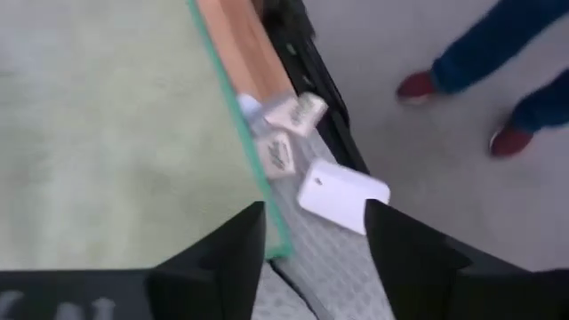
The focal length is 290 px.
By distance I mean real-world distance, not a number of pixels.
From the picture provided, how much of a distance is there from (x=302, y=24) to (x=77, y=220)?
0.191 m

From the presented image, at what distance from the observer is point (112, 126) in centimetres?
19.9

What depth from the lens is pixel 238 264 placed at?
69 millimetres

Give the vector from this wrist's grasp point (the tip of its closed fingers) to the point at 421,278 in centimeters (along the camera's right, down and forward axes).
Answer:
(2.2, 0.9, -4.1)

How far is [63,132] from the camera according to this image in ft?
0.652

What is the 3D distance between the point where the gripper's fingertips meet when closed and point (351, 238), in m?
0.085

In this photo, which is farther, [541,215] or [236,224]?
[541,215]

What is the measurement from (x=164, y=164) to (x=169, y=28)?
4.08 inches

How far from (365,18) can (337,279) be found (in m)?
1.129

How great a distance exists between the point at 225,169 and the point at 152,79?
0.086 meters

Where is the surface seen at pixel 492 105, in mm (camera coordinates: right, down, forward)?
(719, -201, 995)

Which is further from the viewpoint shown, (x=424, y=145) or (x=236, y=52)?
(x=424, y=145)

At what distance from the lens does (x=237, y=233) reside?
7.6 centimetres

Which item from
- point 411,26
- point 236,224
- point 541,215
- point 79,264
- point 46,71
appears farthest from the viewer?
point 411,26

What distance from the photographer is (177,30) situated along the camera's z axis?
213mm

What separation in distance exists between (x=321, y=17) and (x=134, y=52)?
99.5 cm

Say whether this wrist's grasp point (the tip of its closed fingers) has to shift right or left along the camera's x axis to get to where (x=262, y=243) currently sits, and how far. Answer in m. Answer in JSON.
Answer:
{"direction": "left", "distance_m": 0.018}

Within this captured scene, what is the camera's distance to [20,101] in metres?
0.203

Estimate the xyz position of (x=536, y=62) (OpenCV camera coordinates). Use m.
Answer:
(0.889, -0.357, 1.014)

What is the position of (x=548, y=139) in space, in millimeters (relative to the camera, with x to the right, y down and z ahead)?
(877, -80, 953)

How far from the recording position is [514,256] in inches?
35.32

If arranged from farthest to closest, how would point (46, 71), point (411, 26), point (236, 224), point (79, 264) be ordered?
1. point (411, 26)
2. point (46, 71)
3. point (79, 264)
4. point (236, 224)

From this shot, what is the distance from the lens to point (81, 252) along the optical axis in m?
0.183

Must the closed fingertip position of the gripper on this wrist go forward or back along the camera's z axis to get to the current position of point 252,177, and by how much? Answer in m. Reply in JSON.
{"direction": "forward", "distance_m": 0.082}

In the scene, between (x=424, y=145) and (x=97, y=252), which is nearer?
(x=97, y=252)

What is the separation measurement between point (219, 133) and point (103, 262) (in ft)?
0.362

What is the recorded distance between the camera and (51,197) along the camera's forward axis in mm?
190
